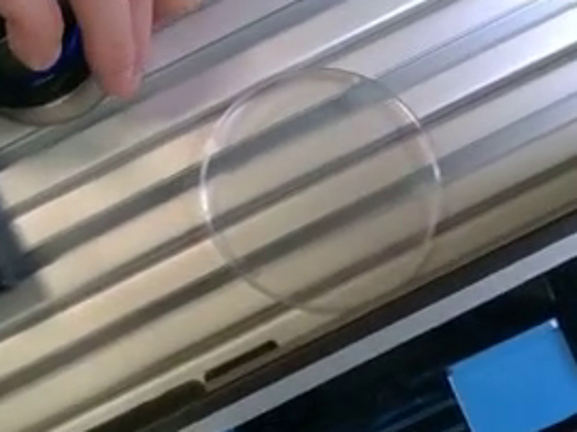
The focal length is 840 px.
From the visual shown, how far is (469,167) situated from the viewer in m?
0.34

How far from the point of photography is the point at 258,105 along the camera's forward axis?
1.139 feet

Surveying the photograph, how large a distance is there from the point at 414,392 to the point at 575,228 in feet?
0.21

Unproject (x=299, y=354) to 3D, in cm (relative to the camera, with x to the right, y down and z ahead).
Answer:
(0.2, 2.7, 16.2)

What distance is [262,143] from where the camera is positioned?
34.6 centimetres

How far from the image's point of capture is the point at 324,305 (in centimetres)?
33.7

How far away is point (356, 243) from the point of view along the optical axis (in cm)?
33.7

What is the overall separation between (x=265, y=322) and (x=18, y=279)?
0.328ft

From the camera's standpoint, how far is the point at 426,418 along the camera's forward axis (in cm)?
19.6

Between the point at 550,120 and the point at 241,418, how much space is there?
22.2cm

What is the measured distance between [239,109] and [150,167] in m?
0.04

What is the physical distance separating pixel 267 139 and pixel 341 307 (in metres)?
0.07

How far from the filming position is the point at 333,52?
346mm

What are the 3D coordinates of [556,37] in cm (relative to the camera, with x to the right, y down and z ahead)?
(10.7, -7.1, 33.8)

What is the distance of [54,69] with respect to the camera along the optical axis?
1.078ft

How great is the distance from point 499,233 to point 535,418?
170 millimetres

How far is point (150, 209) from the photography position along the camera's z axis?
0.35 m

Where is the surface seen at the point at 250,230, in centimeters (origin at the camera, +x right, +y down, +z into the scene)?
(-1.5, 0.7, 34.3)
